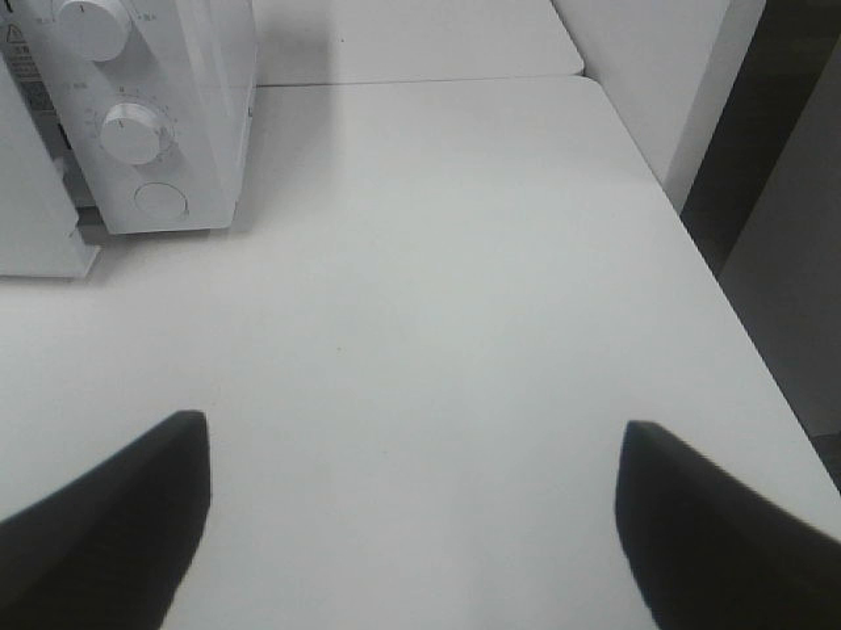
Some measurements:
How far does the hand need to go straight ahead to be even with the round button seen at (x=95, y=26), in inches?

The forward distance from the fingertips along the tool axis to the round button seen at (x=95, y=26) is 12.0 inches.

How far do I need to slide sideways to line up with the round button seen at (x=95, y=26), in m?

The lateral move that lines the hand up with the round button seen at (x=95, y=26) is 0.177 metres to the left.

